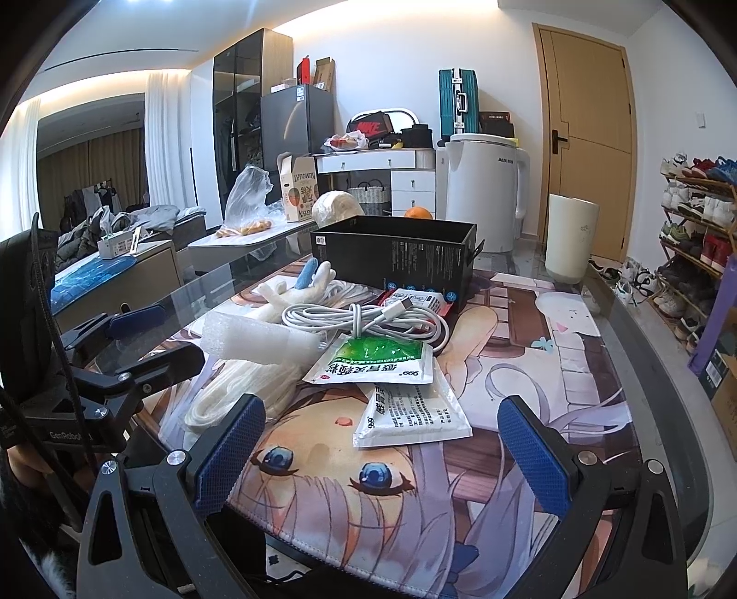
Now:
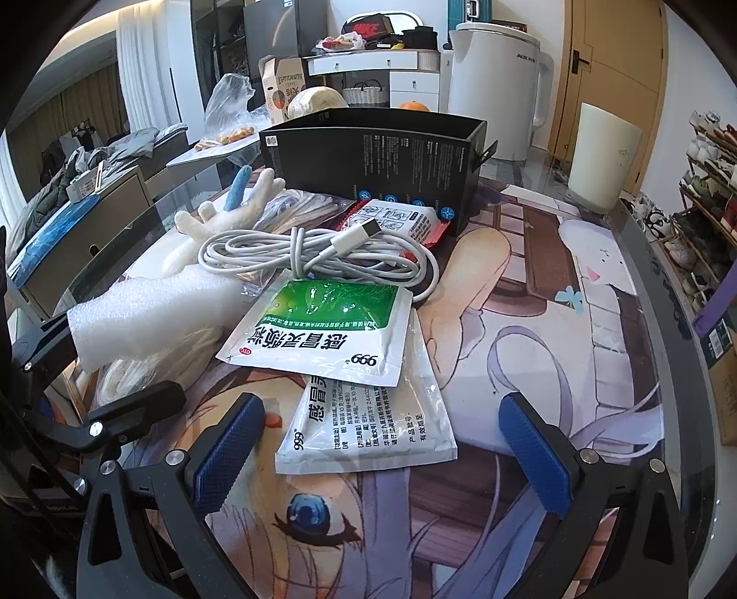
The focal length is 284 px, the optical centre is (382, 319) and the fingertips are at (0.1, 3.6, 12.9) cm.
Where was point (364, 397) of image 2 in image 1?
[408, 402]
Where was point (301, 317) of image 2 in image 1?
[362, 358]
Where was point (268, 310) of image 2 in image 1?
[336, 355]
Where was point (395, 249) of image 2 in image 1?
[422, 317]
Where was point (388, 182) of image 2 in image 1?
[409, 276]
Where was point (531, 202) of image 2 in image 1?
[514, 283]
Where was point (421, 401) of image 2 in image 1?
[445, 402]
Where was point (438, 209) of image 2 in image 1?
[445, 294]
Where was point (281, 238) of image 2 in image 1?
[340, 311]
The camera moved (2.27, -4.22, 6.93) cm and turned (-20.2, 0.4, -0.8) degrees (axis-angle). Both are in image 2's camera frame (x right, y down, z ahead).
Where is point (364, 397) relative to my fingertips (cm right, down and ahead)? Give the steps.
In image 1: (408, 402)
Lens distortion: small
With the camera's turn undone = (408, 402) rotated by (20.2, -0.4, 0.8) degrees = (405, 300)
Disparity in y = 300 − 397 = -97 px
Pixels from centre = 300 − 319 = -19 px
Depth = (focal length × move down − pixels from centre × move ahead) ÷ disparity = (284 × (-4.22) − (-19) × 6.93) ÷ (-97) = (-1198.48 − (-131.67)) ÷ (-97) = -1066.81 ÷ (-97) = 11.0 cm
Right of the camera = (x − centre x) × depth ÷ focal length = (364 − 382) × 11.0 ÷ 284 = -0.7 cm
Down from the camera = (y − centre y) × depth ÷ focal length = (397 − 319) × 11.0 ÷ 284 = 3.0 cm
From the fingertips = (right, down, depth) − fingertips = (-0.7, 3.0, 11.0) − (0.1, 3.6, 12.9) = (-0.8, -0.6, -1.9) cm
If I closed now, would that point be between the fingertips? yes
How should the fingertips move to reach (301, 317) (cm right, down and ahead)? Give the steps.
In image 1: (362, 358)
Lens distortion: small
With the camera's turn undone = (362, 358) rotated by (20.2, -0.4, 0.8) degrees = (360, 256)
Disparity in y = 256 − 317 = -61 px
Pixels from centre = 256 − 319 = -63 px
Depth = (focal length × move down − pixels from centre × move ahead) ÷ disparity = (284 × (-4.22) − (-63) × 6.93) ÷ (-61) = (-1198.48 − (-436.59)) ÷ (-61) = -761.89 ÷ (-61) = 12.5 cm
Right of the camera = (x − centre x) × depth ÷ focal length = (301 − 382) × 12.5 ÷ 284 = -3.6 cm
Down from the camera = (y − centre y) × depth ÷ focal length = (317 − 319) × 12.5 ÷ 284 = -0.1 cm
From the fingertips = (right, down, depth) − fingertips = (-3.6, -0.1, 12.5) − (0.1, 3.6, 12.9) = (-3.7, -3.7, -0.4) cm
If I closed now, would that point be between the fingertips? no
